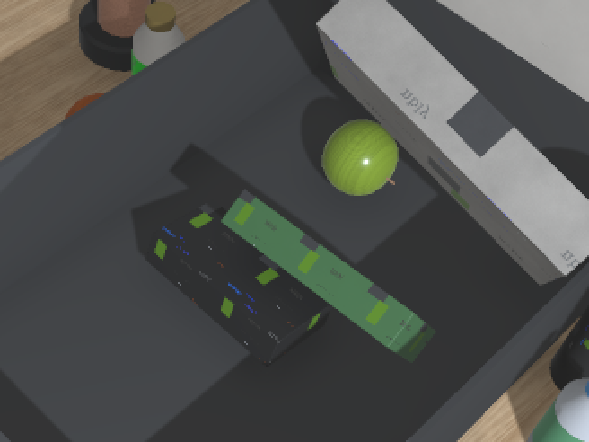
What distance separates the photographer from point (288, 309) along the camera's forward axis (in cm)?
98.0

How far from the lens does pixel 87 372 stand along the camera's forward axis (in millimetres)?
960

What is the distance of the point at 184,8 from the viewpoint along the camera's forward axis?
1273 mm

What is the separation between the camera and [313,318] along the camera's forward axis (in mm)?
986

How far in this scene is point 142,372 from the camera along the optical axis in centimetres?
96.9

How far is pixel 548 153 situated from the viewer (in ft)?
3.527

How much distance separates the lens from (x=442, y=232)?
1.119 meters

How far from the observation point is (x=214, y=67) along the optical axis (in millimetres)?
1054
